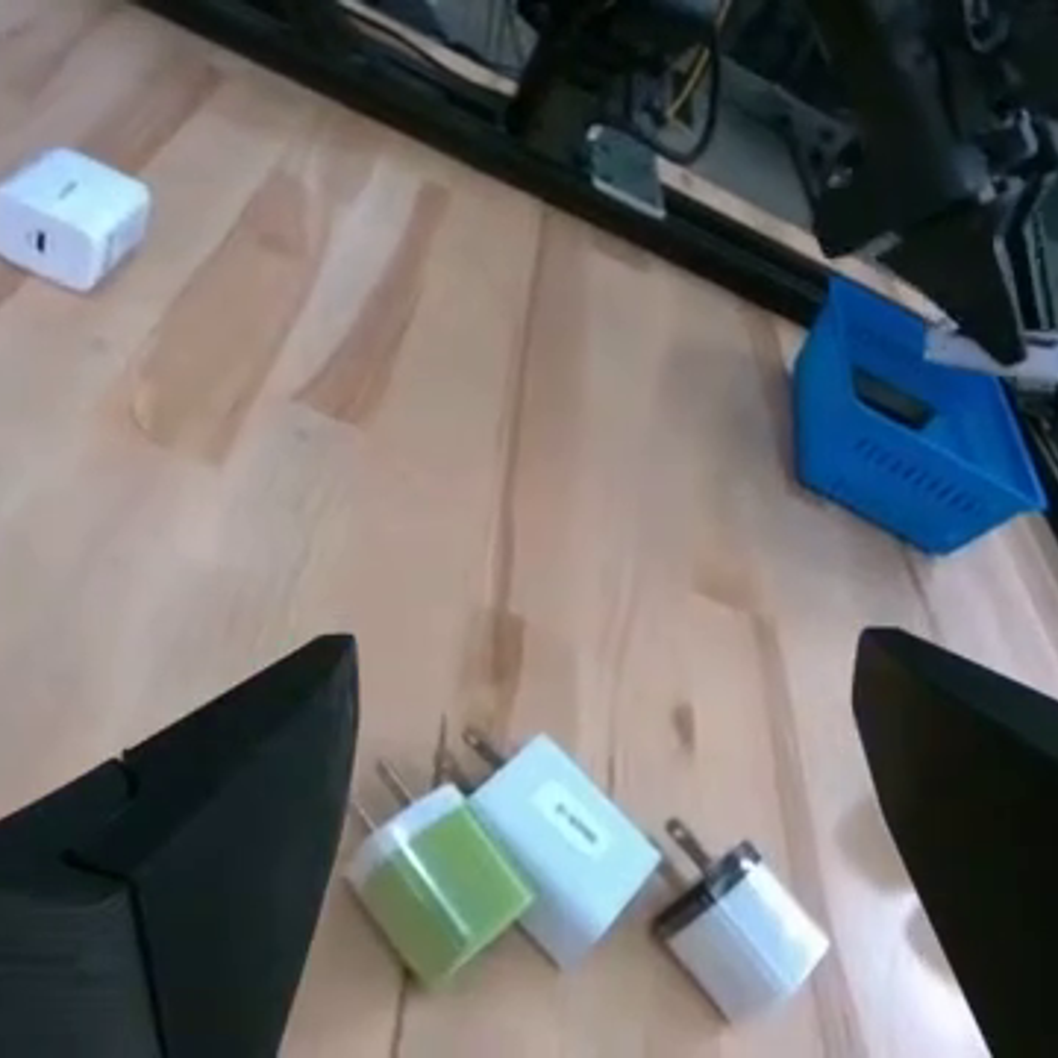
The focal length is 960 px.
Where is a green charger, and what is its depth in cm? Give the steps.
Position in the image: (439, 886)
Opposite edges: (366, 906), (480, 823)
Apparent size = sqrt((480 - 366)^2 + (906 - 823)^2) = 141 px
Real size ≈ 3.2 cm
Depth = focal length * real size / apparent size = 960 * 3.2 / 141 = 21.8 cm
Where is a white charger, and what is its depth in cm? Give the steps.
Position in the image: (739, 930)
Opposite edges: (674, 956), (772, 873)
Apparent size = sqrt((772 - 674)^2 + (956 - 873)^2) = 128 px
Real size ≈ 3.4 cm
Depth = focal length * real size / apparent size = 960 * 3.4 / 128 = 25.5 cm
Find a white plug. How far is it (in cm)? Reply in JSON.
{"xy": [66, 210], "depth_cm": 32.6}
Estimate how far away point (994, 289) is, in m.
0.415
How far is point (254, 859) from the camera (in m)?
0.076
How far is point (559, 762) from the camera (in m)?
0.259
